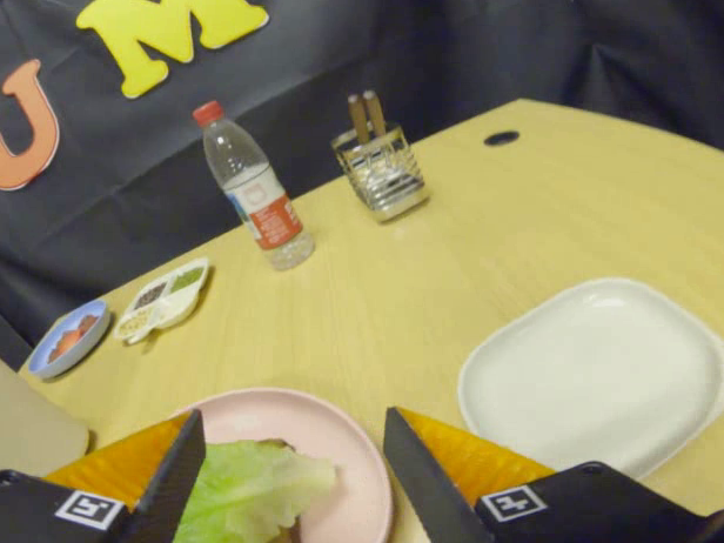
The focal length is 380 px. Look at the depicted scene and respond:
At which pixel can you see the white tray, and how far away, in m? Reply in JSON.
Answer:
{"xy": [597, 371], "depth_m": 0.168}

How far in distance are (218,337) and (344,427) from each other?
24.3cm

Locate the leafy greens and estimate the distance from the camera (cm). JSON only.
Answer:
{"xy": [239, 508], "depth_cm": 14.8}

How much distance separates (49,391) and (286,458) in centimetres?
53.7

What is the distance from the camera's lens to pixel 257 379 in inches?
11.85

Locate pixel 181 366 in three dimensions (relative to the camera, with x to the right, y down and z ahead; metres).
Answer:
(-0.189, 0.121, 0.362)

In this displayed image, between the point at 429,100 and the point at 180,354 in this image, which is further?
the point at 429,100

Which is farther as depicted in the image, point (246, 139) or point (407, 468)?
point (246, 139)

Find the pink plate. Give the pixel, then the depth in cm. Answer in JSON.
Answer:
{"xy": [349, 513], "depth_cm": 15.5}

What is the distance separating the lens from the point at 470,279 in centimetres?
29.3

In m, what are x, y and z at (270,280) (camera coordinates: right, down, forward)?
(-0.109, 0.013, 0.449)

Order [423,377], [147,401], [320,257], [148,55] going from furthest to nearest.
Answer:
1. [148,55]
2. [320,257]
3. [147,401]
4. [423,377]

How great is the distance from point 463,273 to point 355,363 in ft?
0.391

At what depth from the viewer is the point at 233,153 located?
0.370 m

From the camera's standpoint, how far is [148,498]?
7.0cm

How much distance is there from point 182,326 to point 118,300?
31.0 centimetres

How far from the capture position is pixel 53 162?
0.618 meters

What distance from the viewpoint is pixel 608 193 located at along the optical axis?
28.7 cm

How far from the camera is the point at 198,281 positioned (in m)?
0.497

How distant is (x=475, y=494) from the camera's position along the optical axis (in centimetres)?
8.1
